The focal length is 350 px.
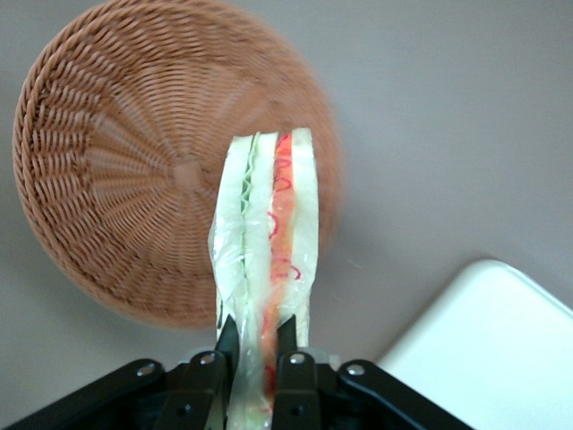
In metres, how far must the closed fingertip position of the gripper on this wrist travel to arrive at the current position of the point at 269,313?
0.03

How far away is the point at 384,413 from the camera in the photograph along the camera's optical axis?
0.09m

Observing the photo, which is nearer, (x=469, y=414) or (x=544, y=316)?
(x=544, y=316)

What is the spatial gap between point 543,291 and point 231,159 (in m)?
0.38

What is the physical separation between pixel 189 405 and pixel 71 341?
42.5 centimetres

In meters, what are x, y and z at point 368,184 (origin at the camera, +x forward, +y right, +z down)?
(0.360, 0.082, -0.037)

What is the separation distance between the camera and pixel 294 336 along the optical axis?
5.29 inches

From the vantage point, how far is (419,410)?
91mm

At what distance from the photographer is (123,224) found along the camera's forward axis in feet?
1.21

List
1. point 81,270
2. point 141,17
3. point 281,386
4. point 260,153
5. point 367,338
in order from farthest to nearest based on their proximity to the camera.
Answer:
point 367,338, point 81,270, point 141,17, point 260,153, point 281,386

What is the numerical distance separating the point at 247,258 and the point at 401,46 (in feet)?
0.93

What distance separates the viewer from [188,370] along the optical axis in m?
0.11

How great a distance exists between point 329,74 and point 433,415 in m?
0.31

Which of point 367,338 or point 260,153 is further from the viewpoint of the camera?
point 367,338

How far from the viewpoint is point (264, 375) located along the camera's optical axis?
131 millimetres

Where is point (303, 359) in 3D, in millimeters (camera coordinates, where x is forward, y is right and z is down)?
(116, 5, 47)

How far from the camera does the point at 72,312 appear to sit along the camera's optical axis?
16.22 inches

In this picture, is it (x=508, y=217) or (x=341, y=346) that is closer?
(x=508, y=217)

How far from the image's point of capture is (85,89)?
325 millimetres

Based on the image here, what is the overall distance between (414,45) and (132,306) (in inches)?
14.61

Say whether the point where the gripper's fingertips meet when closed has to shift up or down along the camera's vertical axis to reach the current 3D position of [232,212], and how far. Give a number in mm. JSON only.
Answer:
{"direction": "up", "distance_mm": 55}

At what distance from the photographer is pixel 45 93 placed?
308mm

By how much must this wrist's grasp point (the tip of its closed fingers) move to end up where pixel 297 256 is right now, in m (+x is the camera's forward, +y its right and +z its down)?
(-0.015, 0.016, -0.037)

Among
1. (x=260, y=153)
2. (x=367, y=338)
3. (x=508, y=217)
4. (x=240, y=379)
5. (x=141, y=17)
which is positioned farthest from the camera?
(x=367, y=338)

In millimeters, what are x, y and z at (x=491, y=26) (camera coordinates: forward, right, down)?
(320, 187, -179)

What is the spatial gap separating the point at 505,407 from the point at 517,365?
57 millimetres

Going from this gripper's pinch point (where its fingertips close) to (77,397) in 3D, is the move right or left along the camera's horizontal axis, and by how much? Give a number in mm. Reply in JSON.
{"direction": "left", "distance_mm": 47}
